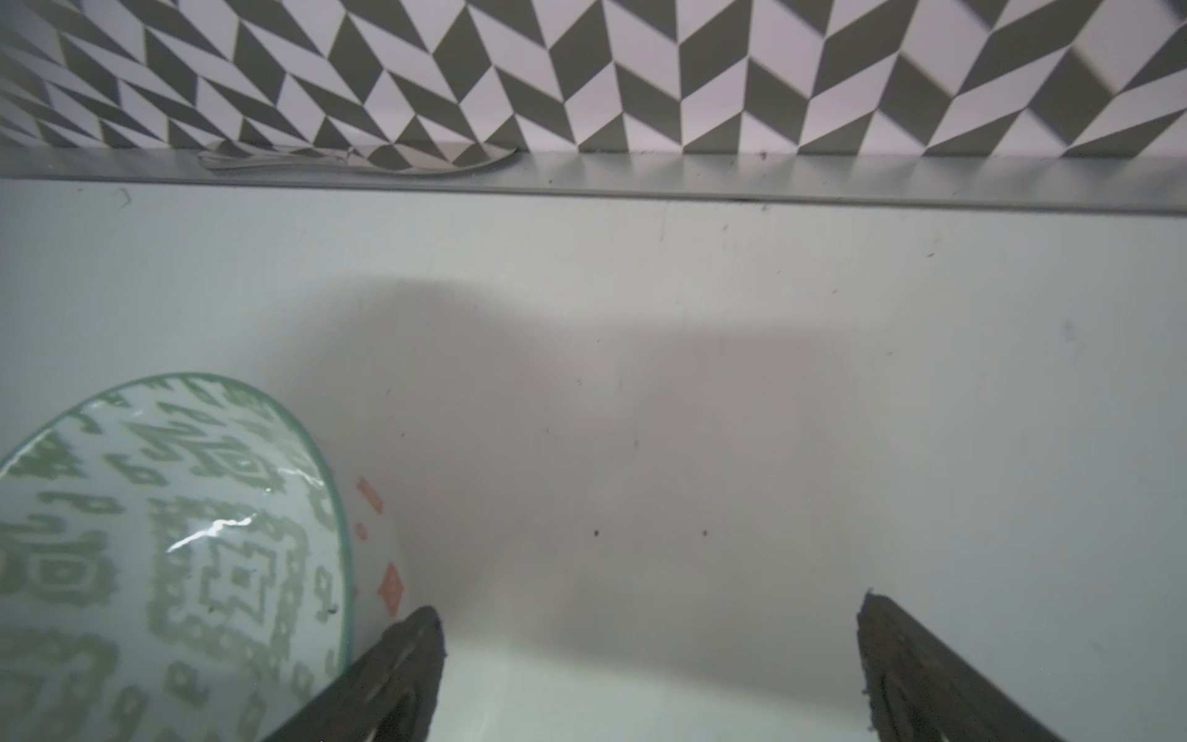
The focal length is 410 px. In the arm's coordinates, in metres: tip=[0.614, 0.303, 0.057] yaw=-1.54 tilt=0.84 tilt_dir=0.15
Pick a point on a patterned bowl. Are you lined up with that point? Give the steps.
Patterned bowl: pixel (175, 545)
Going straight down, the gripper lands at: (636, 605)
Offset right in the image ≈ -0.148 m
Offset up in the image ≈ 0.016 m
Image right, in the arm's axes = (cos(yaw), sin(yaw)) = (cos(-1.54), sin(-1.54)) = (0.031, -1.000)
Image up, in the arm's axes = (-sin(yaw), cos(yaw)) = (1.000, 0.031)
Move = offset right × image right + offset up × image up = -0.148 × (0.031, -1.000) + 0.016 × (1.000, 0.031) = (0.011, 0.148) m
Goal = tip + move = (0.614, 0.303) + (0.011, 0.148) = (0.625, 0.451) m
Distance to move = √(0.011² + 0.148²) = 0.148 m
Lined up (within 0.02 m)? 0.148 ≥ 0.02, so no
